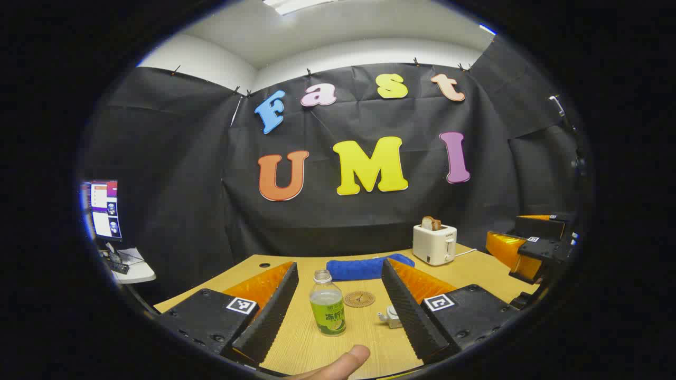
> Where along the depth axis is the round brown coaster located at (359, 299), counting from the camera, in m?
Close to 0.357m.
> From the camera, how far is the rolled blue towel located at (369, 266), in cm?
Close to 55.8cm.
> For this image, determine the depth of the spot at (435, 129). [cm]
The camera is 68.2cm from the spot at (435, 129).
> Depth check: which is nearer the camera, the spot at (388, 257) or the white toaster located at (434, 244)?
Pretty sure it's the white toaster located at (434, 244).
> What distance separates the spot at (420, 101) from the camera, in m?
That's 0.708m.
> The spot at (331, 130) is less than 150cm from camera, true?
yes
